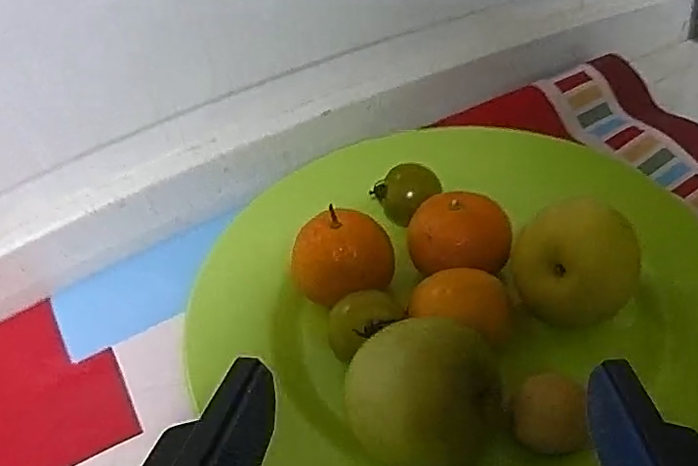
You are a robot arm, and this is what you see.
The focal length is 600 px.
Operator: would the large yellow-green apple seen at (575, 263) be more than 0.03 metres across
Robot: yep
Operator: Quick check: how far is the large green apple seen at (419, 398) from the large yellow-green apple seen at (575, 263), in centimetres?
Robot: about 8.0 centimetres
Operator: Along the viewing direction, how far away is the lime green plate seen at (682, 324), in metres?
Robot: about 0.219 metres
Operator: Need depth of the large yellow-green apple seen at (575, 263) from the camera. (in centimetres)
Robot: about 20.8 centimetres
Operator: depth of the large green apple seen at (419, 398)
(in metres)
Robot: about 0.161 metres
